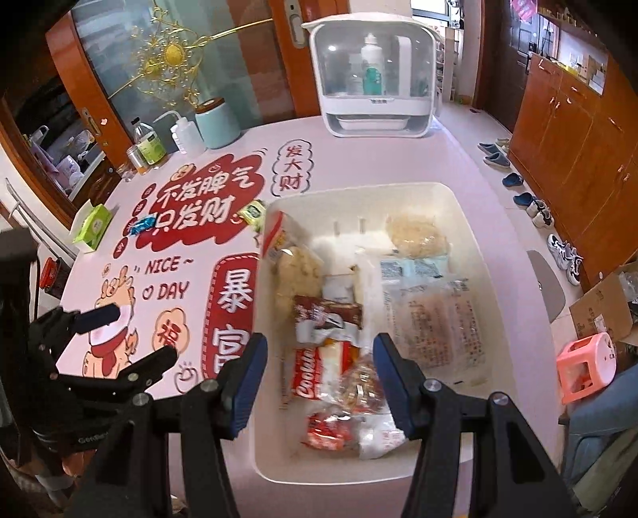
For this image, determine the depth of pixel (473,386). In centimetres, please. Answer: 21.7
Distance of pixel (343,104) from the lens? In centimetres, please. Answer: 40.4
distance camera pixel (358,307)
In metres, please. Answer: 0.274
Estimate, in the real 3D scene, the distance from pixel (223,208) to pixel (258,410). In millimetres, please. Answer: 372
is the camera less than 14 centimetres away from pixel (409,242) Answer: No
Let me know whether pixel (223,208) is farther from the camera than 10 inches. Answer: Yes
